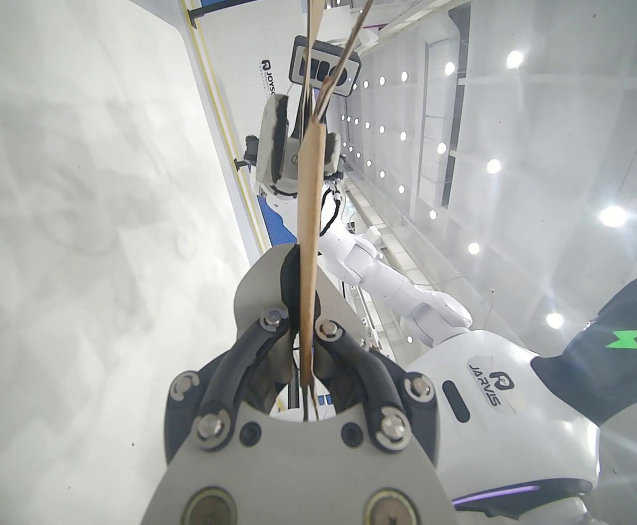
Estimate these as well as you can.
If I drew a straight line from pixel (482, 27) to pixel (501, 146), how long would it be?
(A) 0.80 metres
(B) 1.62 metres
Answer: B
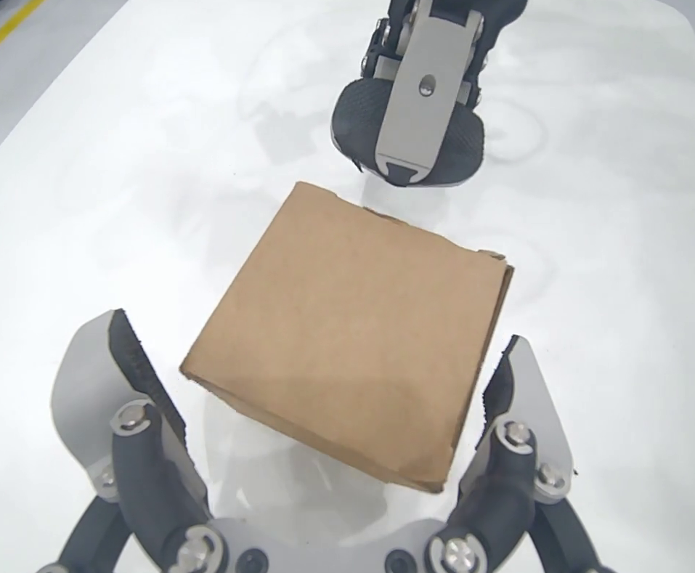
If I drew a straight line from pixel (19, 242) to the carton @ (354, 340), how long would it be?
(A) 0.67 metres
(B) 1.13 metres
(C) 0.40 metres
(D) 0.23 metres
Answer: D
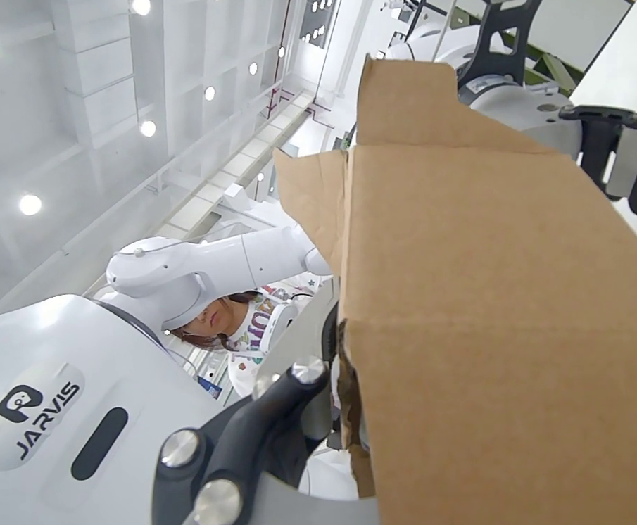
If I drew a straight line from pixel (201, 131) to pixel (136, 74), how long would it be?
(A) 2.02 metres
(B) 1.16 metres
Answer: B
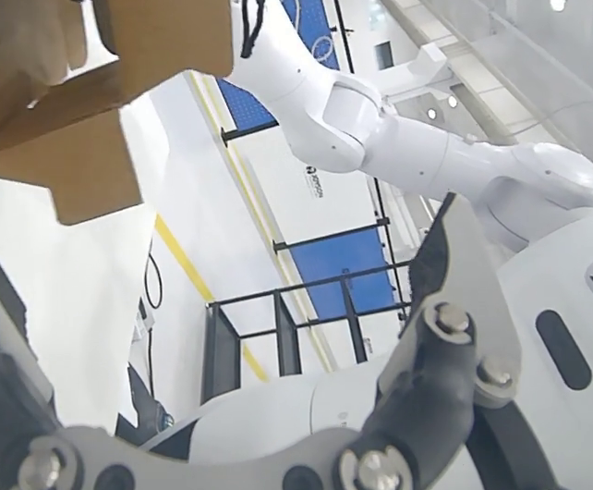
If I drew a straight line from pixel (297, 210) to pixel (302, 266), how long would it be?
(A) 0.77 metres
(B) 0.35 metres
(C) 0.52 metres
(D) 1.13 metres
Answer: C
